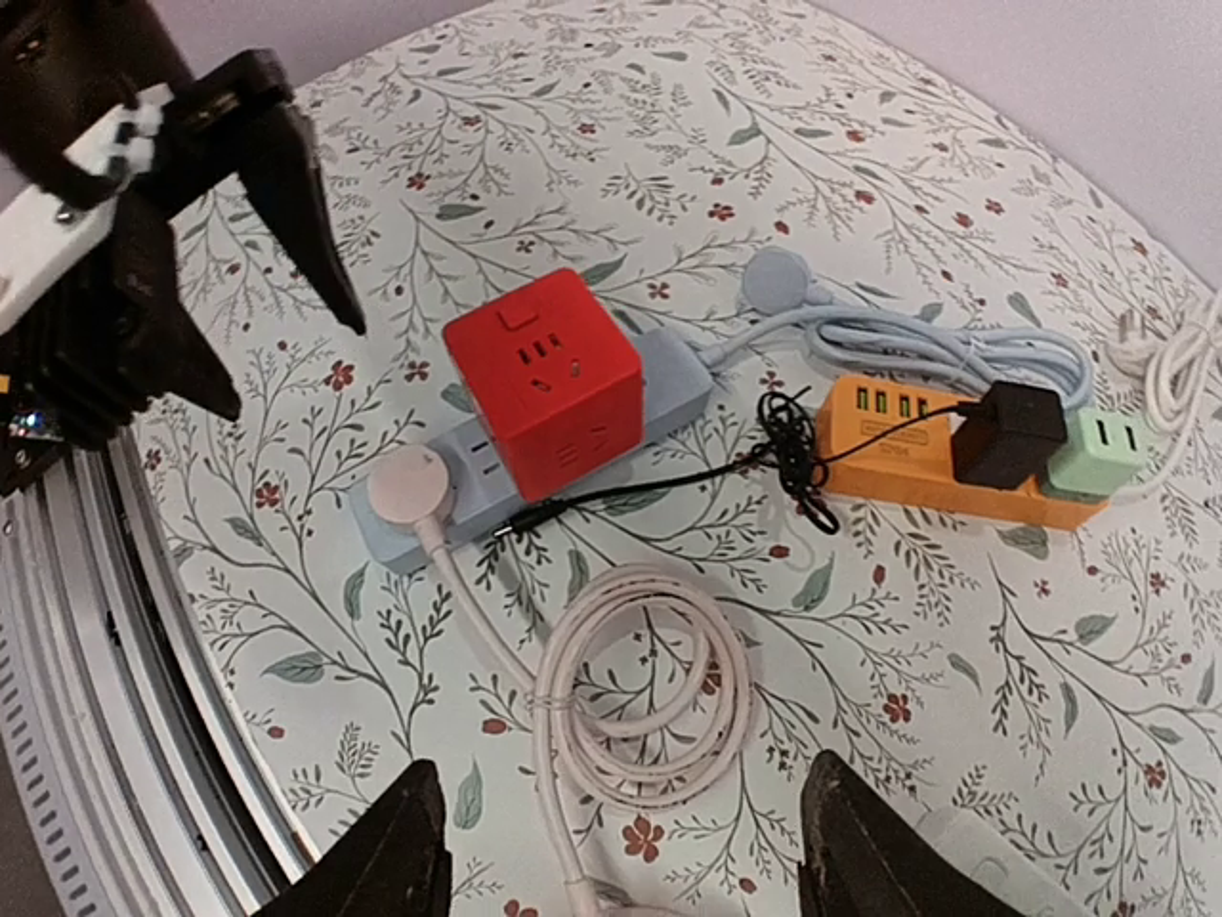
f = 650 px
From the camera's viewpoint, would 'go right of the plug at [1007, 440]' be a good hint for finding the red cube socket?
no

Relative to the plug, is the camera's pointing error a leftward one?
yes

